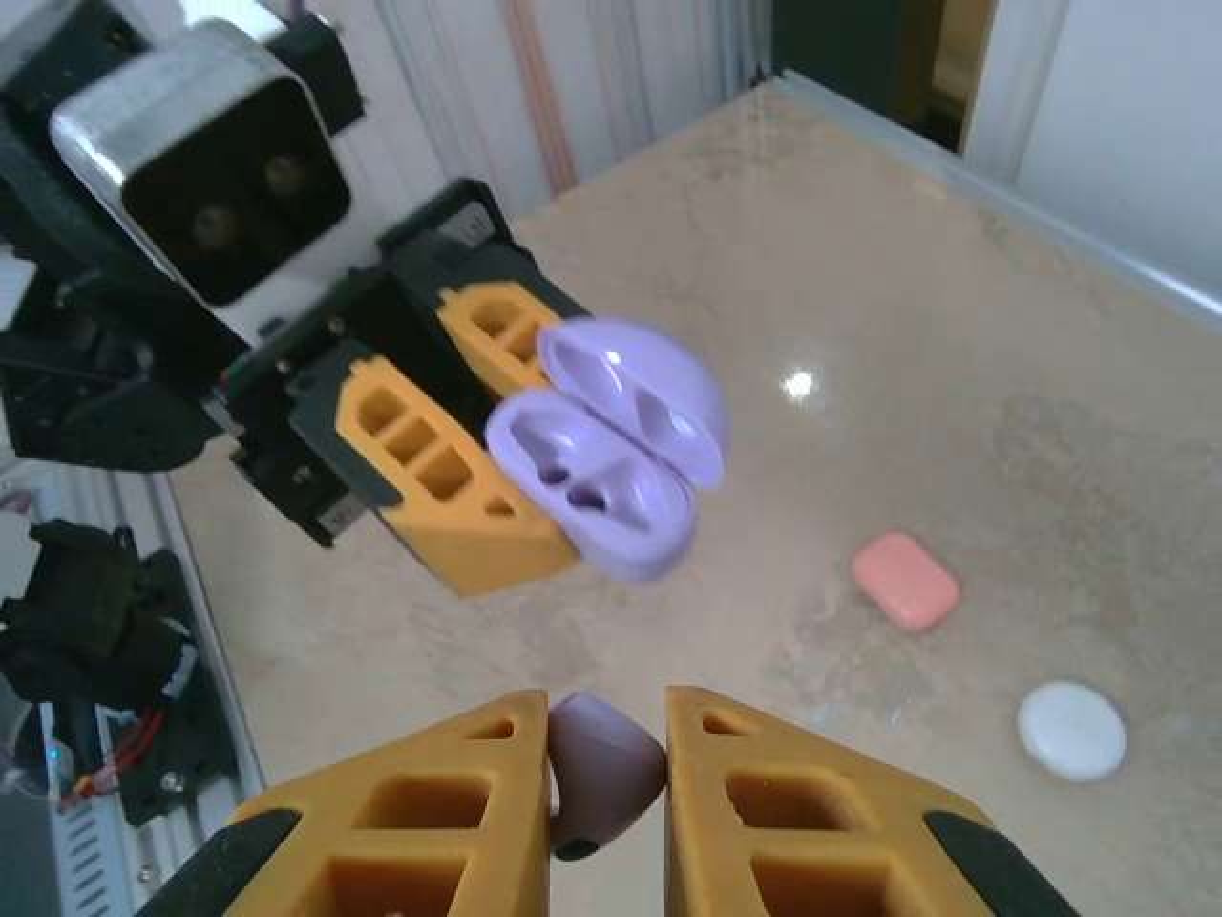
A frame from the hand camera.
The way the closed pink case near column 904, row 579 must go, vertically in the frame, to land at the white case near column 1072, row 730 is down.
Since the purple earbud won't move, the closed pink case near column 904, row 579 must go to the left in the image to meet it.
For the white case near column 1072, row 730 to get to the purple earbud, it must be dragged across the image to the left.
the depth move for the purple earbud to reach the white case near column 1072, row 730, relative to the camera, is farther
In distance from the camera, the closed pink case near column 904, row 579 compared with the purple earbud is farther.
